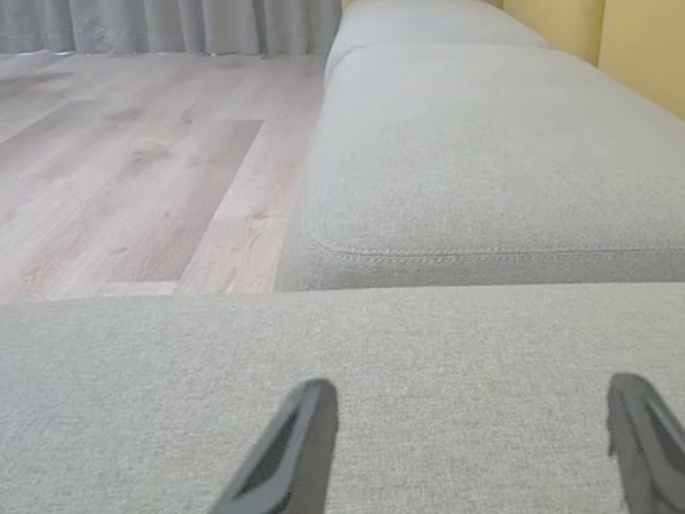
How far does the camera sit from the spot at (383,472)? (Unit: centimetres)
28.0 centimetres, roughly.
distance camera the spot at (167,419)
(Unit: centimetres)
Estimated at 33.3 centimetres.
Work out how far the spot at (146,128) is from the camera's viewpoint. (Unit: centimetres)
The spot at (146,128) sits about 242.5 centimetres away.
If I'm looking through this camera, how far away is the spot at (242,134)? (Unit: centimetres)
It's about 232.3 centimetres away.
Camera-to-spot at (562,311) range? (Unit: centimetres)
I'd say 40.8 centimetres.
Which sits in front relative to the camera, the spot at (141,99) or the spot at (346,273)?
The spot at (346,273).
